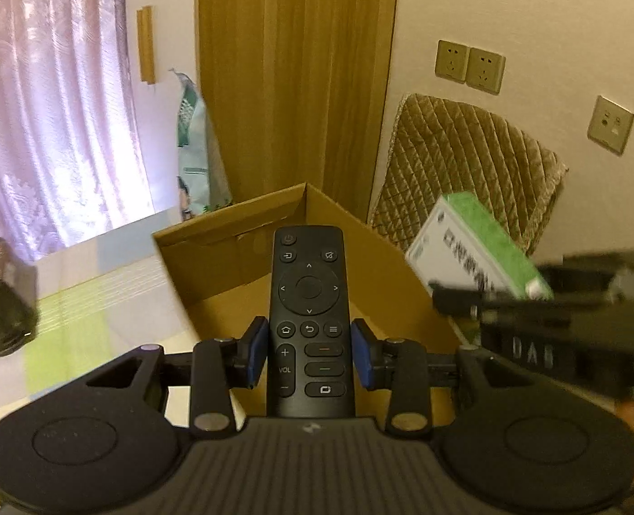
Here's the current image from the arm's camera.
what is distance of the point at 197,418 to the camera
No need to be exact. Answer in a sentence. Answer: The point at 197,418 lies at roughly 62 millimeters from the camera.
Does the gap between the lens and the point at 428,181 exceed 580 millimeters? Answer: Yep
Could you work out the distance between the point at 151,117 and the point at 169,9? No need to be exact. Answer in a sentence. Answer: The actual distance between the point at 151,117 and the point at 169,9 is close to 444 millimeters.
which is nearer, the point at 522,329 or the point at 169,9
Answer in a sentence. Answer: Of the point at 522,329 and the point at 169,9, the shallower in depth is the point at 522,329.
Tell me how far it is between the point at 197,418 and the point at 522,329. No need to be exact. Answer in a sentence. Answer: The vector from the point at 197,418 to the point at 522,329 has a length of 114 millimeters.
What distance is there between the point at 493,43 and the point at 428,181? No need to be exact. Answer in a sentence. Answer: distance from the point at 493,43 to the point at 428,181 is roughly 359 millimeters
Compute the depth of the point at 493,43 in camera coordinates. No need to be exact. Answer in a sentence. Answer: The point at 493,43 is at a depth of 524 millimeters.
